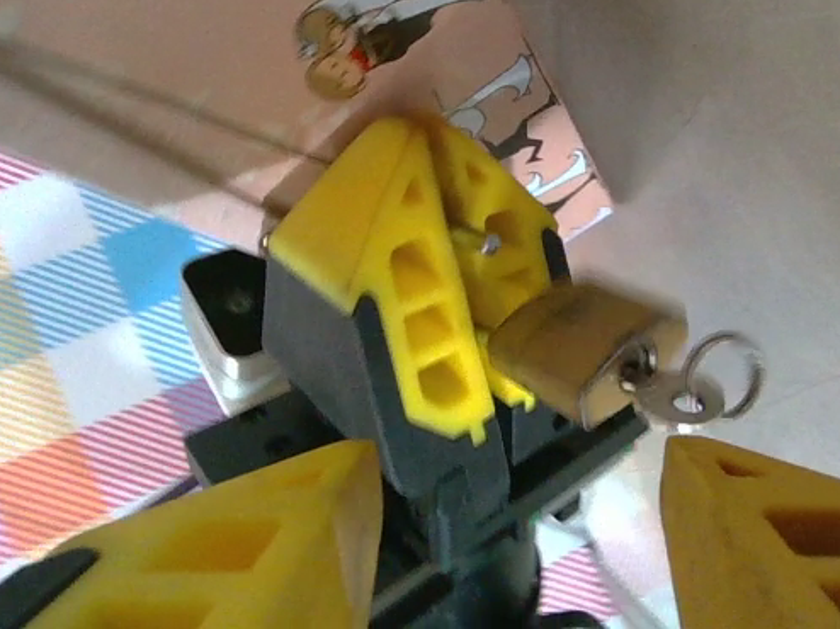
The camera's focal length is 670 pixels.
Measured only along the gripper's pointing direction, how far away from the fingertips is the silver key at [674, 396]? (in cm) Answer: Approximately 1.9 cm.
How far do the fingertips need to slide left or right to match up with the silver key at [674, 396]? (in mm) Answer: 26 mm right.
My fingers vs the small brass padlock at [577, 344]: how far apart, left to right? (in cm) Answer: 1.1 cm right.
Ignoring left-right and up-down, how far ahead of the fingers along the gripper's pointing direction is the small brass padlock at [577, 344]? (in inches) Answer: Approximately 1.1 in.
